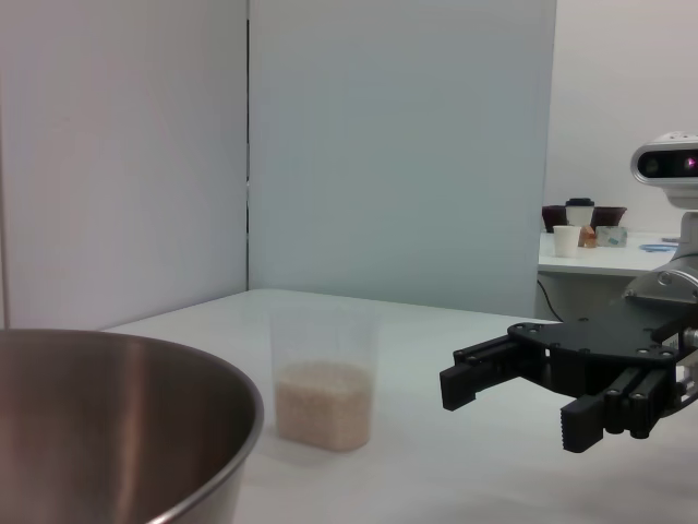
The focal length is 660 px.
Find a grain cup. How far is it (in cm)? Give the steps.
Location: (323, 346)
Edge pixels: (274, 378), (374, 378)
Size in the image = 374 - 274 = 100 px
Actual size: about 6.0 cm
Depth = focal length * actual size / size in the image = 660 * 6.0 / 100 = 39.6 cm
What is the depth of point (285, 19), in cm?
87.9
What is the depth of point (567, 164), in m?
2.481
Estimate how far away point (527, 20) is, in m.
0.796
